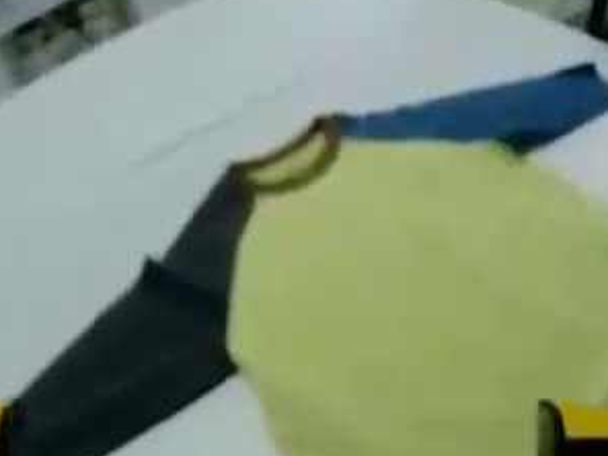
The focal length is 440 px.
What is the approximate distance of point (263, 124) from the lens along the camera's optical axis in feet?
1.775

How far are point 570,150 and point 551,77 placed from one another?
0.169 meters

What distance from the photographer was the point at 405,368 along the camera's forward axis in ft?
0.975

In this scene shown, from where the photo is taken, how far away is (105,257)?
425 mm

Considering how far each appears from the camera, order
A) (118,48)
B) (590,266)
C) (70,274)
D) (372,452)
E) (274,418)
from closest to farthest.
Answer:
(372,452) < (274,418) < (590,266) < (70,274) < (118,48)

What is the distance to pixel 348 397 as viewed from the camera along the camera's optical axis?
0.290 metres

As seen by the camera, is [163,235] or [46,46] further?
[46,46]

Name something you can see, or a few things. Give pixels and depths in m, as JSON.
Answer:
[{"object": "white table", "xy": [13, 235], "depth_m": 0.483}, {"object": "olive collar", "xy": [290, 159], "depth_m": 0.477}, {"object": "blue sleeve", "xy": [506, 111], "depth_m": 0.477}, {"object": "dark grey sleeve", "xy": [126, 368], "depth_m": 0.330}]

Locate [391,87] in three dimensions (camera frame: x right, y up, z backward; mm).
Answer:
(118, 186, -553)

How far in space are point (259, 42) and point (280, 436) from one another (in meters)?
0.657

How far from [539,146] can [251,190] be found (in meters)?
0.323

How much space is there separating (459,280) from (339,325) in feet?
0.341

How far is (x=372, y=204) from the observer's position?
1.348ft

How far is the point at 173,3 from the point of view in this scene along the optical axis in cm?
210.4

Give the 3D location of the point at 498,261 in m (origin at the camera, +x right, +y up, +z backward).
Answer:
(0.164, -0.029, -0.343)

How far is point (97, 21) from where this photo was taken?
3636 millimetres

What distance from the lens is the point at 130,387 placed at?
0.317 metres

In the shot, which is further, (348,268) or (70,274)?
(70,274)
